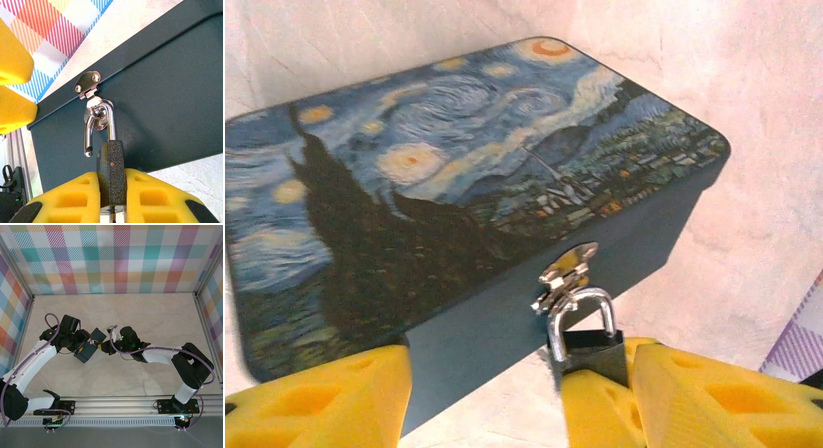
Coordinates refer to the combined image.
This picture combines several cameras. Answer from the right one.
### Identify whether the dark blue painted box @ (441, 187) is left or right of the gripper in the image.
left

### fingertips—the padlock @ (591, 348) distance (inches)? Digits only.
2.4

### How far is the dark blue painted box @ (441, 187) from me, looking through this camera (inches)? Digits only.
5.0

### To get the dark blue painted box @ (441, 187) straight ahead of the gripper, up or down in its camera view?
up

